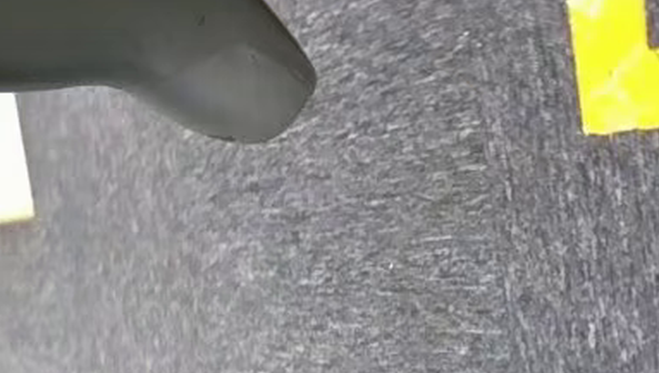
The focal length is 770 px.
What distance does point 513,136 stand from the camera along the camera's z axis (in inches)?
27.37

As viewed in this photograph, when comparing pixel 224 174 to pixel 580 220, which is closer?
pixel 580 220

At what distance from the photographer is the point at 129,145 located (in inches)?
42.02

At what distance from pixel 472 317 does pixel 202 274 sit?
40.0 centimetres

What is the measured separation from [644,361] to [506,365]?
13.0cm

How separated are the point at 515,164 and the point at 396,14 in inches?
7.32

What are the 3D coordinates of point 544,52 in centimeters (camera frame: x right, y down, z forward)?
(18.0, -11.1, 66.7)

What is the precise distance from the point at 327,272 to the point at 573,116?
1.077ft

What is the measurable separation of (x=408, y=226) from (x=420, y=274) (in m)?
0.050

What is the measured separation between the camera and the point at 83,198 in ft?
3.803

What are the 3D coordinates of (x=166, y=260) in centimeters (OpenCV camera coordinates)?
(-22.6, 10.3, 105.1)

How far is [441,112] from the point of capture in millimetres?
739

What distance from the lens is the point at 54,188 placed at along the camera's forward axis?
3.961ft

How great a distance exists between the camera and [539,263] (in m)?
0.694

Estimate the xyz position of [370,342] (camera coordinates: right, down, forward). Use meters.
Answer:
(0.045, 0.172, 0.834)

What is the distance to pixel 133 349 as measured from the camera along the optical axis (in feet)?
3.720

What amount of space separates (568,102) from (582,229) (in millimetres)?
108

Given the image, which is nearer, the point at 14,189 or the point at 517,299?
the point at 517,299

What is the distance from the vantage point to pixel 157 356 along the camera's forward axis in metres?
1.097

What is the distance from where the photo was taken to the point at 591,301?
66.7 cm
